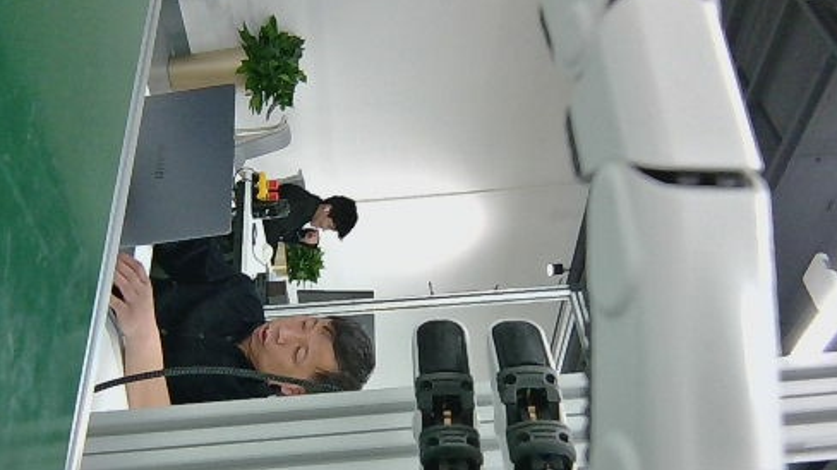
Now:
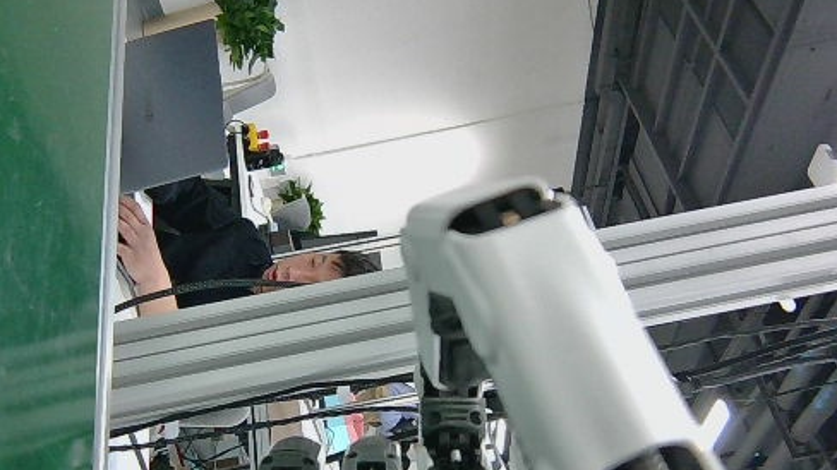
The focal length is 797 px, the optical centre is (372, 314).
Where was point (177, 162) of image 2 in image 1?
[181, 219]
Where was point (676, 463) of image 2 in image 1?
on the gripper
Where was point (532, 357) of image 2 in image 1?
moved
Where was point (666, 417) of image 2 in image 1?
on the gripper
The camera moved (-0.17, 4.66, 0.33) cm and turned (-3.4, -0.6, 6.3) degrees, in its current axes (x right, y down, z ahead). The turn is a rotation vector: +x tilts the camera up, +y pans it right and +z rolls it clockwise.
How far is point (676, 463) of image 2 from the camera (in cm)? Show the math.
In image 1: it moves with the camera, so can't triangulate
Estimated depth ≈ 7.0 cm
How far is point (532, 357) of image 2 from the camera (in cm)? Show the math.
In image 1: it moved, so can't triangulate
Estimated depth ≈ 7.8 cm
